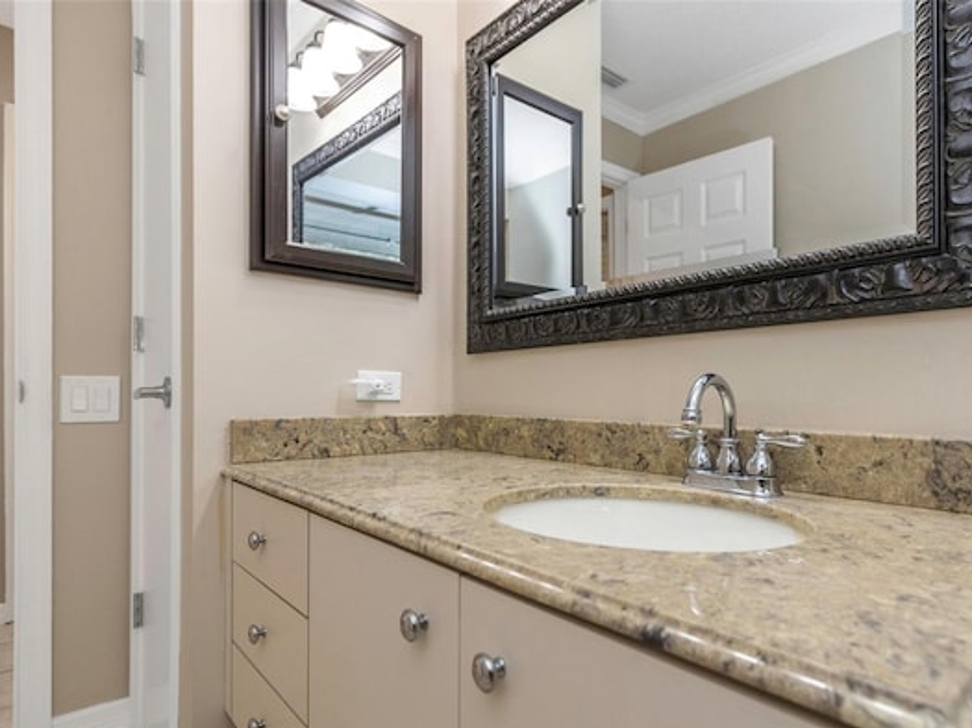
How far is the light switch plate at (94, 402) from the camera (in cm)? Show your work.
Endpoints: (59, 399), (121, 399)
Real size ≈ 17.4 cm
Size in the image = 121 - 59 = 62 px
Focal length ≈ 580 px
Distance = focal length * real size / size in the image = 580 * 17.4 / 62 = 162.8 cm
